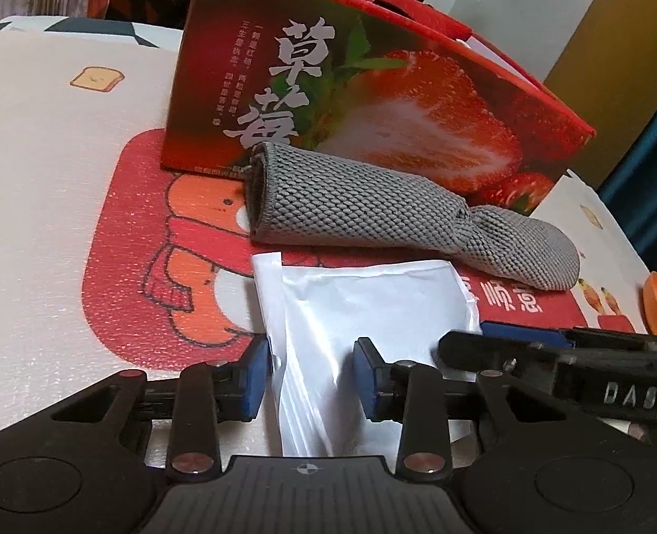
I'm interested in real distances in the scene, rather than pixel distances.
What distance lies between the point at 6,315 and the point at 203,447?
129 millimetres

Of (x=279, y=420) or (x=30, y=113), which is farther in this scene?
(x=30, y=113)

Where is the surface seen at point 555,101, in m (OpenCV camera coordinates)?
(0.163, -0.114, 0.227)

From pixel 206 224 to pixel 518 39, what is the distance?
89.1 cm

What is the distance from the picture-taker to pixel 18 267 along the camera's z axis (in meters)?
0.140

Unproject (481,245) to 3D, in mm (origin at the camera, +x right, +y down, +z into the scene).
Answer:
(100, -14, 243)

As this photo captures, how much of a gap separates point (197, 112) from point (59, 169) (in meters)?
0.089

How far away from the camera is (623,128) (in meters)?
0.683

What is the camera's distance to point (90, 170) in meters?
0.195

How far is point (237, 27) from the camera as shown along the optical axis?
0.161 metres

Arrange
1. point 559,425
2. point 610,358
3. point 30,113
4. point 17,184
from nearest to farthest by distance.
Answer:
point 559,425 → point 610,358 → point 17,184 → point 30,113

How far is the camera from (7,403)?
10.6 centimetres

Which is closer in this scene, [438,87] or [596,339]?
[596,339]

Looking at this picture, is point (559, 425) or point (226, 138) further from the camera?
point (226, 138)

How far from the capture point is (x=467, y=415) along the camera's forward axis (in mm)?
93

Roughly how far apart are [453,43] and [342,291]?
0.150 metres

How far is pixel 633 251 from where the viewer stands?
1.693ft

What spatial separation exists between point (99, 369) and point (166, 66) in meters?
0.288

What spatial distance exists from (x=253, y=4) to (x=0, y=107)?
205mm

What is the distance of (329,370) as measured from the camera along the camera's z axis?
0.164 m

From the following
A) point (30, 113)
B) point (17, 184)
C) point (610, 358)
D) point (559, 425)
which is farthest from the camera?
point (30, 113)

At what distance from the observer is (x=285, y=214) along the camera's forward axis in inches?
7.70

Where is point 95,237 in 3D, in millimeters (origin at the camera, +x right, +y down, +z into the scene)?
(-115, -14, 170)
